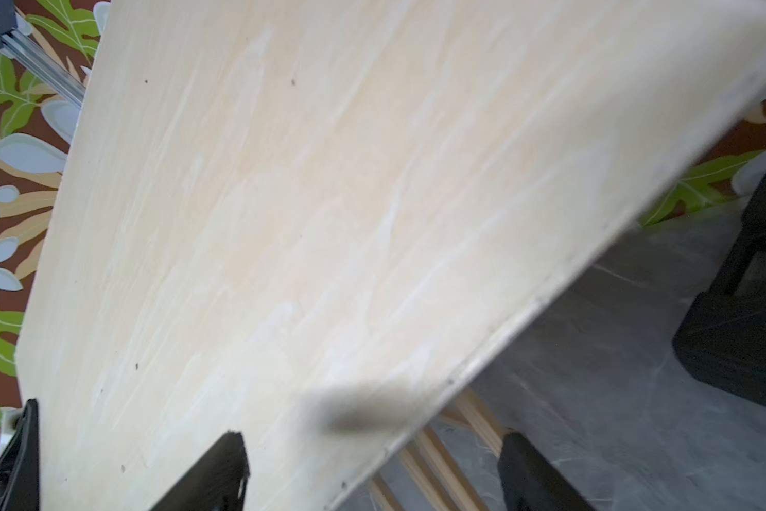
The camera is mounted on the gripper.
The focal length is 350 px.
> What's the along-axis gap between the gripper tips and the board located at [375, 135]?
about 4cm
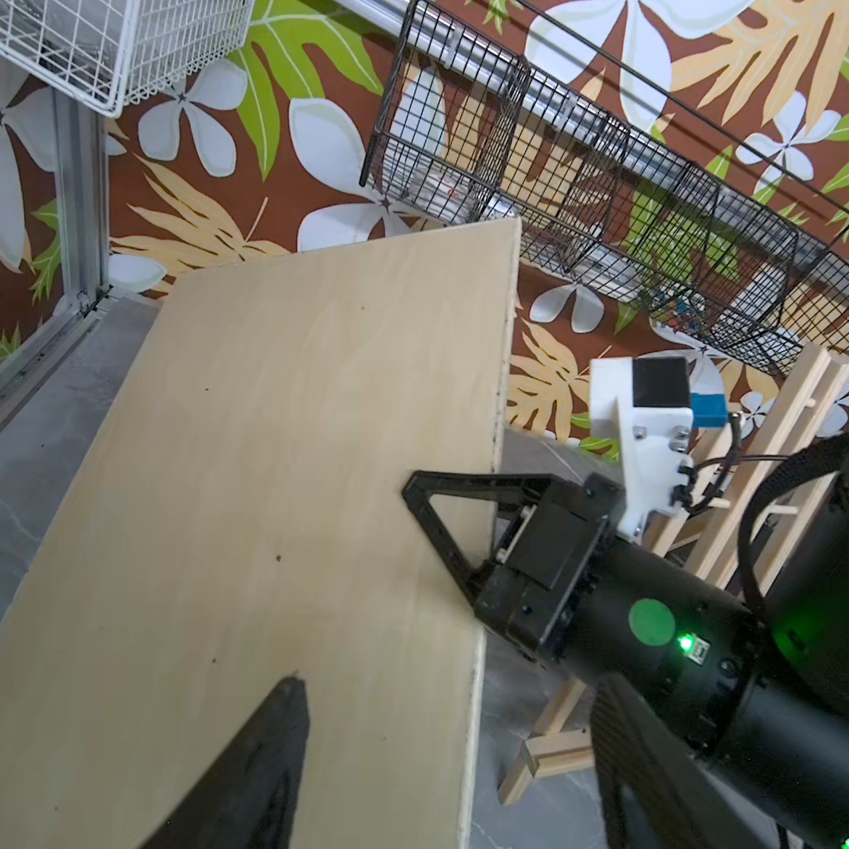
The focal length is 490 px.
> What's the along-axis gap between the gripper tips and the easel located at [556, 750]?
about 16cm
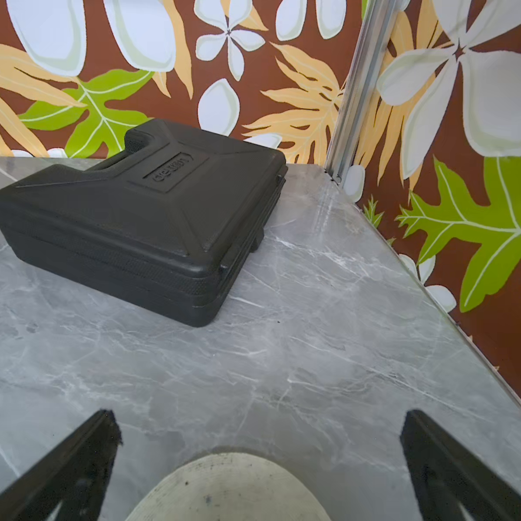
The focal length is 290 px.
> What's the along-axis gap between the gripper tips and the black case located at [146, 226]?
about 14cm
